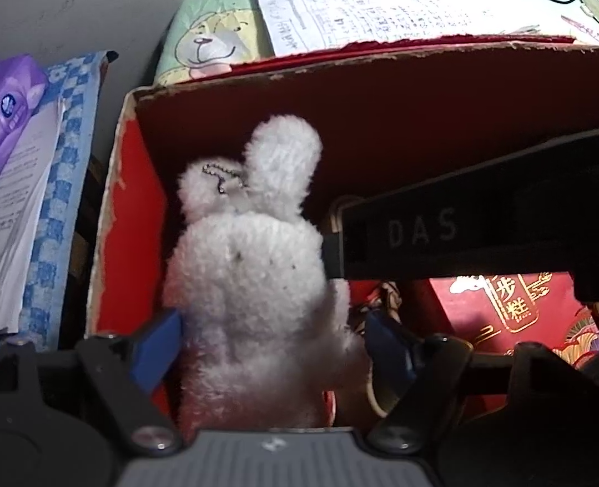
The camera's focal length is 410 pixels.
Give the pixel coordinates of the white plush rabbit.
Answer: column 252, row 268
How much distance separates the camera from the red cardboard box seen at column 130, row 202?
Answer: around 6.2 inches
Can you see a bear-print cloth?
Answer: yes
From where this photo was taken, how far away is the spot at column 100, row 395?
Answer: around 2.8 inches
